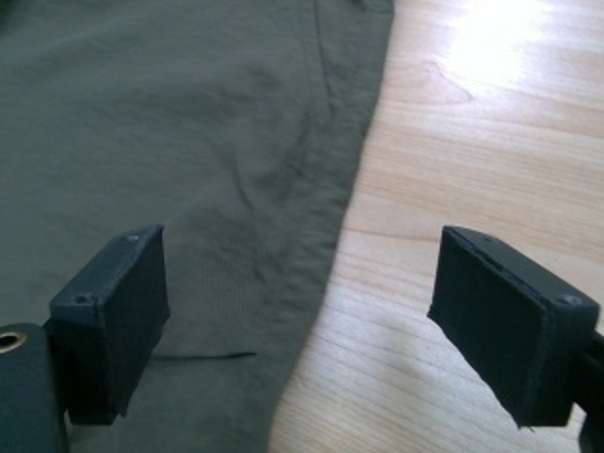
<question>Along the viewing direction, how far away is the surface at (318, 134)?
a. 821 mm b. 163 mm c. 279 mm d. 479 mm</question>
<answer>b</answer>
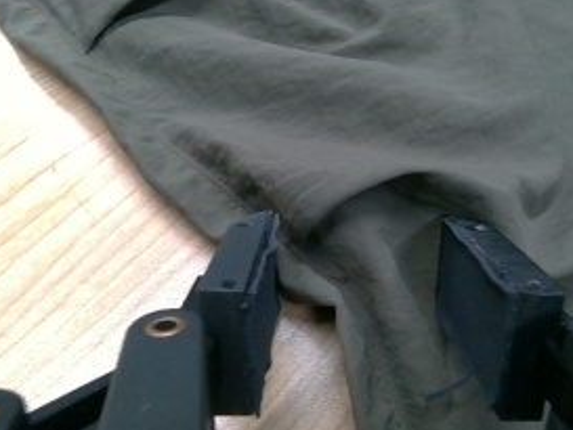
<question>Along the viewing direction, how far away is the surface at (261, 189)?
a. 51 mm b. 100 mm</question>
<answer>b</answer>
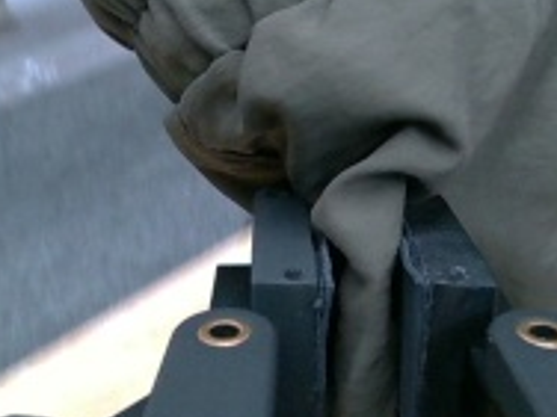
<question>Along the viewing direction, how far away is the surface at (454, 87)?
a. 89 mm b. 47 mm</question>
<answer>a</answer>
